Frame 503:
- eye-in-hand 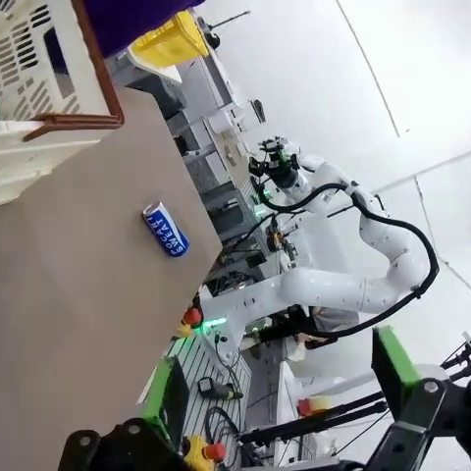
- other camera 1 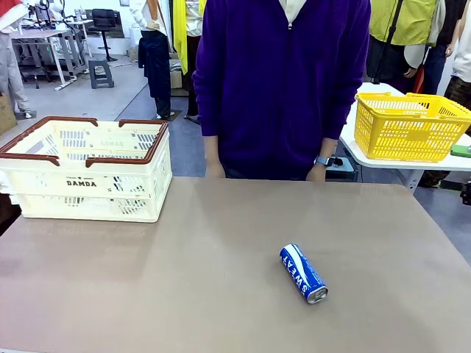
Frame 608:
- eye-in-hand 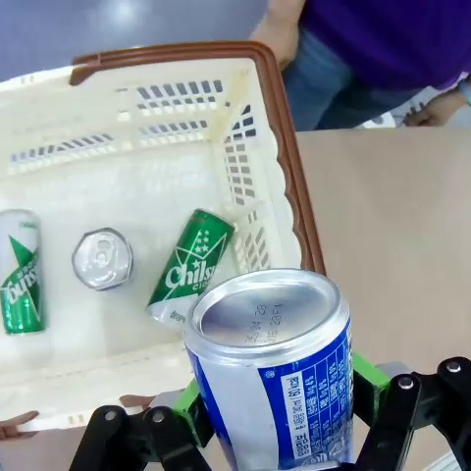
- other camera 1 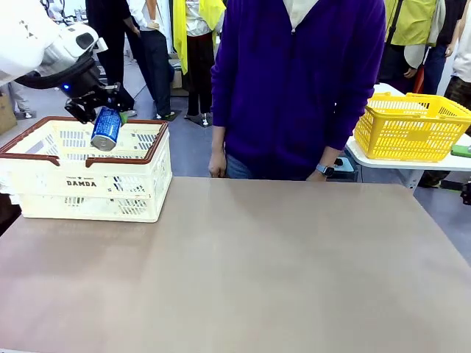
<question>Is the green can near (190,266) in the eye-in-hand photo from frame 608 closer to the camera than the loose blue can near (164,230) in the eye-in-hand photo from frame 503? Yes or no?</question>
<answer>Yes.</answer>
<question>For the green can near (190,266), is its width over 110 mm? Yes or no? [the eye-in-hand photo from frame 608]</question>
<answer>No.</answer>
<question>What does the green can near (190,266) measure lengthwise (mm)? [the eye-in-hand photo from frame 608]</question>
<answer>~127 mm.</answer>
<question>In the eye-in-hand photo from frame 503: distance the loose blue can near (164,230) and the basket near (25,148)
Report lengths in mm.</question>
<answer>~535 mm.</answer>
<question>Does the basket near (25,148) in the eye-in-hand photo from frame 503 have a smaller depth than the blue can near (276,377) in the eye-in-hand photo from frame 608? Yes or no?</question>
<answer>No.</answer>
